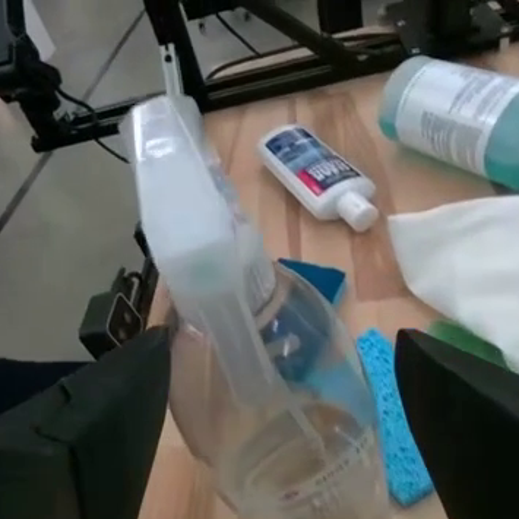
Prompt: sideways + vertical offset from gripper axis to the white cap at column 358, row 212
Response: The sideways and vertical offset from the gripper's axis to the white cap at column 358, row 212 is 9.4cm to the right and 4.8cm down.

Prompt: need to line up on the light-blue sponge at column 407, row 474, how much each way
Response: Lining up the fingers on the light-blue sponge at column 407, row 474 means moving them 8.3cm to the right and 14.6cm down.

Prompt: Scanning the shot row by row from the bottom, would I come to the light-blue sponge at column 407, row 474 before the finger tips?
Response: Yes.

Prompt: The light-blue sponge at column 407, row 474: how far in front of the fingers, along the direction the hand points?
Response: The light-blue sponge at column 407, row 474 lies ahead of the gripper tips, along the gripper axis, by 11.1cm.

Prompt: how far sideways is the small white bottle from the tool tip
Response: To be in line with the small white bottle, the fingertips should slide 7.3cm to the right.

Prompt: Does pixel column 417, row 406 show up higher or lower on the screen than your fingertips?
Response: In the shot, pixel column 417, row 406 appears lower than the fingertips.

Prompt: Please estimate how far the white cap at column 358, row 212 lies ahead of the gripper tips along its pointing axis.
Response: The gripper's remaining advance to be level with the white cap at column 358, row 212 is 31.7cm.

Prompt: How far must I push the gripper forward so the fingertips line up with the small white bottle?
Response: For the fingertips to be even with the small white bottle, the arm must advance 35.2cm.

